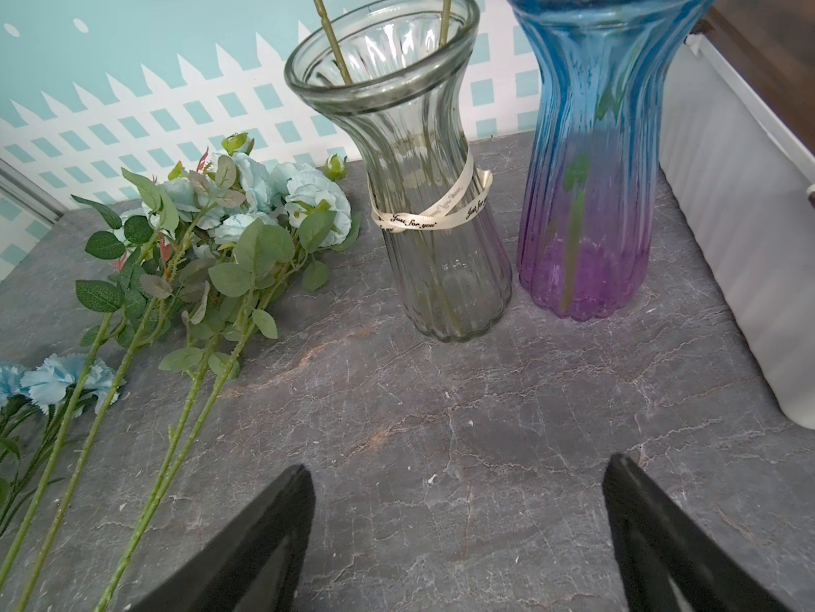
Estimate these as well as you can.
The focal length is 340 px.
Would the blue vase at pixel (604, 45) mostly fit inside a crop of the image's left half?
no
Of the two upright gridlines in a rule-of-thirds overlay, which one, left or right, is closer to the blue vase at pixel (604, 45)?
right
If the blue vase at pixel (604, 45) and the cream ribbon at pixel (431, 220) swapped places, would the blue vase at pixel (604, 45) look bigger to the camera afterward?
no
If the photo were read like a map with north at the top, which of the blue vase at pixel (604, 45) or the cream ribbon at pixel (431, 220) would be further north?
the blue vase
